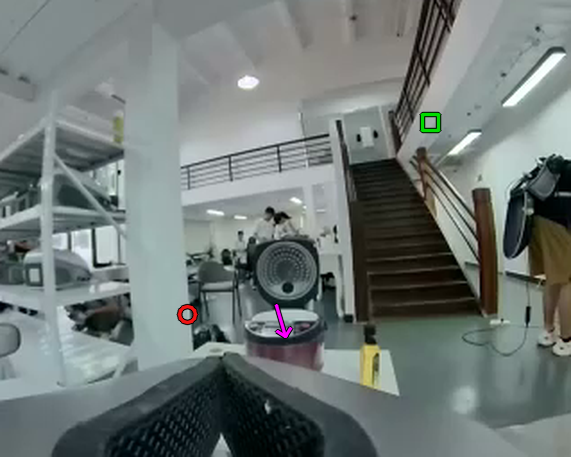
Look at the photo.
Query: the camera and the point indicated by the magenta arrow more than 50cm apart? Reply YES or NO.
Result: YES
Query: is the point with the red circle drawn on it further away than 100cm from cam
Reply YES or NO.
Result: YES
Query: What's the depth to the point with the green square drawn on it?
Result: 378cm
